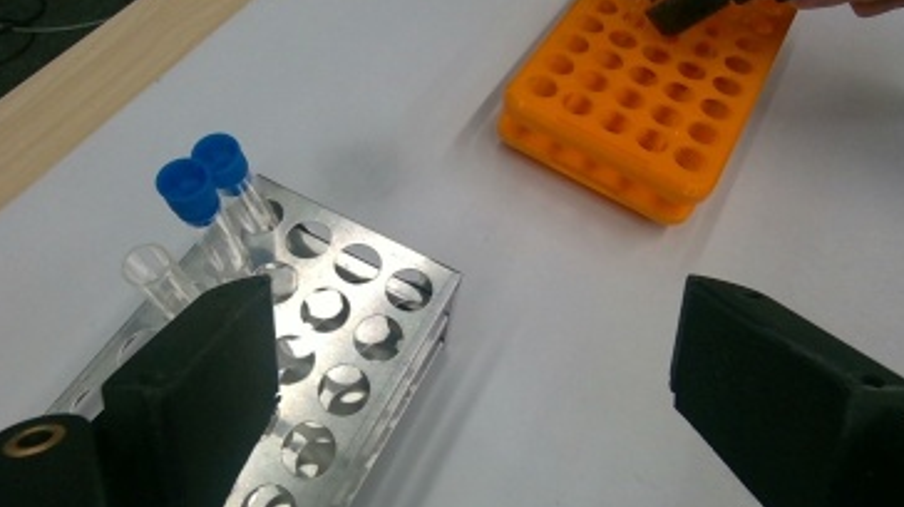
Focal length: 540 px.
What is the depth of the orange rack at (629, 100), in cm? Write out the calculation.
Physical size ≈ 12.3 cm
Edge pixels: (551, 31), (744, 124)
Size in the image = sqrt((744 - 551)^2 + (124 - 31)^2) = 214 px
Depth = focal length * physical size / size in the image = 540 * 12.3 / 214 = 31.0 cm
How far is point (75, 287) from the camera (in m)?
0.285
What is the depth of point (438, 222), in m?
0.316
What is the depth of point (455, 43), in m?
0.389
